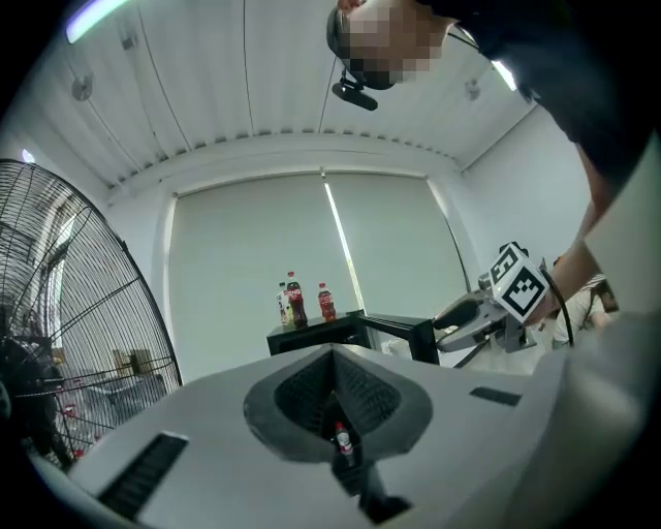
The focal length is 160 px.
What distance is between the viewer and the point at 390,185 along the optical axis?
6.063 ft

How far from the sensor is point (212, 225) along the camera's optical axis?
131.2 cm

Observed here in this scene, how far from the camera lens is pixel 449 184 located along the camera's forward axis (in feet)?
6.204

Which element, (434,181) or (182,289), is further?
(434,181)

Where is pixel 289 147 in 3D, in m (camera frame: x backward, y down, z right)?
(-1.431, -1.327, -0.402)

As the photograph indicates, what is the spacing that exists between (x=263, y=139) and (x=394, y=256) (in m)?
1.906

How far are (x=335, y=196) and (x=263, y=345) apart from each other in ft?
5.344

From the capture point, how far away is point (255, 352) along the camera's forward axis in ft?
3.743

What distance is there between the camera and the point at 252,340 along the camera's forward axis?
116.1cm

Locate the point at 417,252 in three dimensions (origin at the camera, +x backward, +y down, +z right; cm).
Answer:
(-167.5, -18.7, 106.8)

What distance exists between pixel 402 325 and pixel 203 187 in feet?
6.933

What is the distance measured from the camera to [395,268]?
1562mm

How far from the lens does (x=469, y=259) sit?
5.719ft

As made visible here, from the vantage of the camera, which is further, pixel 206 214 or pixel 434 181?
pixel 434 181

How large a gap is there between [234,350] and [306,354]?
1.414 meters

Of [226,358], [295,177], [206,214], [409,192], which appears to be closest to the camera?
[226,358]

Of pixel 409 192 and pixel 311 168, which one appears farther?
pixel 409 192

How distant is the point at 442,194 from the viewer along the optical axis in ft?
6.318

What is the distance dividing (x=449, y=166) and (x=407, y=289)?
2.437 meters

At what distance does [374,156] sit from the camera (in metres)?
1.715

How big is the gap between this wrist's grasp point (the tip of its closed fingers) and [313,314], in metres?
1.247

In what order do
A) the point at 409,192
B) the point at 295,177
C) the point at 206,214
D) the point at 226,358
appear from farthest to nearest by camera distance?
1. the point at 409,192
2. the point at 295,177
3. the point at 206,214
4. the point at 226,358

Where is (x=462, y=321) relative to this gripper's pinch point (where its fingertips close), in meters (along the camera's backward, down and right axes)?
(-0.137, 0.054, 0.264)

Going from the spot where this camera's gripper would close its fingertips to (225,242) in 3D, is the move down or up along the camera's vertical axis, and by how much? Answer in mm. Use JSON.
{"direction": "up", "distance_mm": 300}

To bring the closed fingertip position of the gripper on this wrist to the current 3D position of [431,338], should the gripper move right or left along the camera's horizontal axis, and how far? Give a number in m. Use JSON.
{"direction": "right", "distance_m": 0.162}

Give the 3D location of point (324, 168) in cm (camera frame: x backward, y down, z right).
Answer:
(-166.6, -118.2, -2.1)

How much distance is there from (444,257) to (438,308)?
68.3cm
